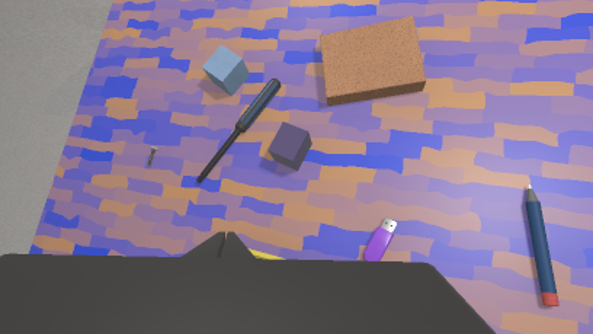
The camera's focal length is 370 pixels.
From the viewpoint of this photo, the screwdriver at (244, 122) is 42 centimetres away.
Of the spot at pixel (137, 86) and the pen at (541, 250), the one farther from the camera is the spot at pixel (137, 86).
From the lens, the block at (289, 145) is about 38 centimetres away.
